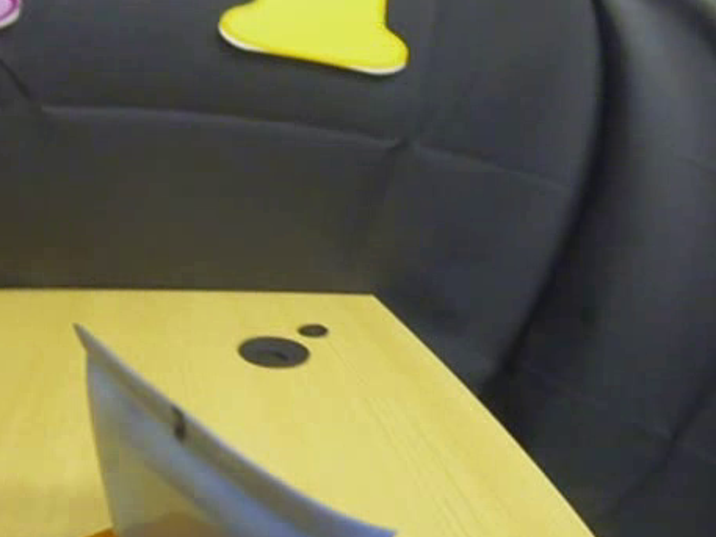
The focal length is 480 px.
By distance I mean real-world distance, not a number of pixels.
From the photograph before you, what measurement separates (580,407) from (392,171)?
438mm

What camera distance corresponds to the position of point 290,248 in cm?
50.3

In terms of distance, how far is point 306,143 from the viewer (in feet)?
1.455

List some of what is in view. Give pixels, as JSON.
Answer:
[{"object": "pale tube", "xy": [210, 525]}]

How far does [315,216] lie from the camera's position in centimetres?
49.1

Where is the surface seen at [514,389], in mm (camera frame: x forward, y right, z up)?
(684, 256, -188)

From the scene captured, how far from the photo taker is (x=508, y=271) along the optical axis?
2.043 feet

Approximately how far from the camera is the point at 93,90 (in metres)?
0.340

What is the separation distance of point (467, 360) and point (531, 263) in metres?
0.197

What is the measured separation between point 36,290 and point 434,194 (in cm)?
45.1

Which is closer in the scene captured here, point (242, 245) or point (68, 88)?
point (68, 88)

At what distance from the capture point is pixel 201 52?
1.181 ft

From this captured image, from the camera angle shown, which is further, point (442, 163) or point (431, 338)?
point (431, 338)

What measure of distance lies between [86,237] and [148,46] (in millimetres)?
229

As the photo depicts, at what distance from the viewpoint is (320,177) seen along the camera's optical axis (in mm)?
468

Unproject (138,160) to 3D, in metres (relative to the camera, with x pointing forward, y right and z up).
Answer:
(0.391, -0.188, 0.121)

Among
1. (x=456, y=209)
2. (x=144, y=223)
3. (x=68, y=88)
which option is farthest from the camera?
(x=456, y=209)

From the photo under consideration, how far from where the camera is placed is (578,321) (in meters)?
0.606
